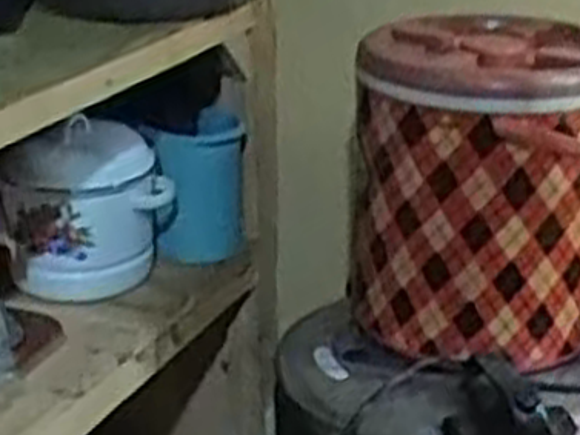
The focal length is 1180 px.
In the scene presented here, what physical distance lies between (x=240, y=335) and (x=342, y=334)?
34.4cm

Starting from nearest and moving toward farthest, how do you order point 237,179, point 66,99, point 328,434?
1. point 66,99
2. point 328,434
3. point 237,179

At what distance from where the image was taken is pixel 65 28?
1.191 m

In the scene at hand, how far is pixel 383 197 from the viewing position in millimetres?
1222

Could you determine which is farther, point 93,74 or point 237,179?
point 237,179

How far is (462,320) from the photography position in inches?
47.72

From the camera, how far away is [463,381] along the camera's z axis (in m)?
1.173

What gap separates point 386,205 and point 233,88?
1.355 feet

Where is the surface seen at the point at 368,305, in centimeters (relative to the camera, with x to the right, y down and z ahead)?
(8.3, 9.4, 127.3)

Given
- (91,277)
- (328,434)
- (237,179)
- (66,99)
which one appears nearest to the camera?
(66,99)

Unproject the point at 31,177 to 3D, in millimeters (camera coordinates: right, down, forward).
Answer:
(-287, -44, 1287)

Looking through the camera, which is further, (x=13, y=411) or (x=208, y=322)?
(x=208, y=322)

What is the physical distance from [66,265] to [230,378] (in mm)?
404

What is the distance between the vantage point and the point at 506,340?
1217mm

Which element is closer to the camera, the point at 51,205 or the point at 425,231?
the point at 425,231

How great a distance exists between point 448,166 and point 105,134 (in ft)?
1.432

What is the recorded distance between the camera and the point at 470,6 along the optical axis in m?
1.456

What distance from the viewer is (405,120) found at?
1.193 m

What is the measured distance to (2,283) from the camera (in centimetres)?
129.5

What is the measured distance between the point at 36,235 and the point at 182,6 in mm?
317

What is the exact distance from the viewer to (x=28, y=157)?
1.266 m

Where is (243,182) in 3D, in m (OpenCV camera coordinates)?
(-0.063, -0.048, 1.606)

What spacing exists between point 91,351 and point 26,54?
33.7 cm
